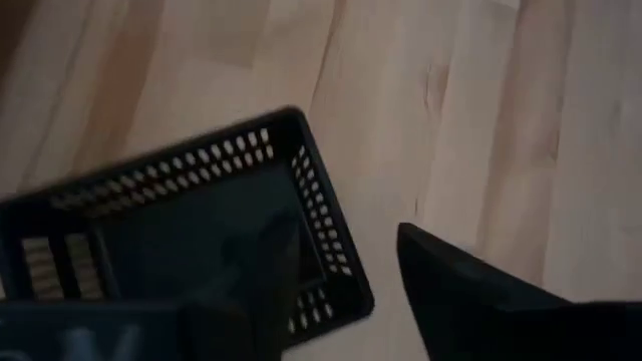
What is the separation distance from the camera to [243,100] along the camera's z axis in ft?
0.702

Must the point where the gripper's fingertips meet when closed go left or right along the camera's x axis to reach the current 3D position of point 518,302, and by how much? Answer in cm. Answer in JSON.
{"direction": "right", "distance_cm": 2.4}

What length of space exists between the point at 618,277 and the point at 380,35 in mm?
241

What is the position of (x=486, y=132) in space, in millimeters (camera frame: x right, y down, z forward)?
(116, -36, 231)

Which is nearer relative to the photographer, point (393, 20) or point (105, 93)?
point (105, 93)

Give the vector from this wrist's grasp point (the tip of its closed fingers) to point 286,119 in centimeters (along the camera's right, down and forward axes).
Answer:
(-2.9, -5.1, 5.4)

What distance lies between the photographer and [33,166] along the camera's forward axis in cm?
19.3

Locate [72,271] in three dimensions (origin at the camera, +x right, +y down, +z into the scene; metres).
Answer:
(-0.137, 0.048, 0.176)

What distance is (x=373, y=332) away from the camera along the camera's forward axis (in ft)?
0.664

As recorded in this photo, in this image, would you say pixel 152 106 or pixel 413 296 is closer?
pixel 413 296

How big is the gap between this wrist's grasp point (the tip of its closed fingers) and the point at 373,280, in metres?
0.109

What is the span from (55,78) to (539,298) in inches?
10.49

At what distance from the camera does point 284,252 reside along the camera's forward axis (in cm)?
8.3

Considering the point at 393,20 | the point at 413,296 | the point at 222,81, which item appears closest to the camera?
the point at 413,296

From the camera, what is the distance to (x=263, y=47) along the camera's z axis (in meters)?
0.221

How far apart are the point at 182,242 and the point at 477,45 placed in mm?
247

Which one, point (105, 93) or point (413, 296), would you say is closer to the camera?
point (413, 296)

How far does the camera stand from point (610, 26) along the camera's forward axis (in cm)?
25.6

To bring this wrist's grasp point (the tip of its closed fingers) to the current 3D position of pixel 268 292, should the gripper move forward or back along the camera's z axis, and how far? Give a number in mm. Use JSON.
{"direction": "back", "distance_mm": 42}

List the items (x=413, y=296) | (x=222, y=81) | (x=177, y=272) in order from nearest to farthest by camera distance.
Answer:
(x=413, y=296)
(x=177, y=272)
(x=222, y=81)

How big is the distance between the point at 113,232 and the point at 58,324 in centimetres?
17.9

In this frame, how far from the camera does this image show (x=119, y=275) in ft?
0.606

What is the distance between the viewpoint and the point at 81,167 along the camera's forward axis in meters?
0.196

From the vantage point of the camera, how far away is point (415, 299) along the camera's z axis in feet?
0.295

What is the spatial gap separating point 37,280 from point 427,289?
0.188 metres

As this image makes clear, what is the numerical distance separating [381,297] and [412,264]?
0.126 m

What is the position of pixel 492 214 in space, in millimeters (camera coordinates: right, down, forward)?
(116, 21, 223)
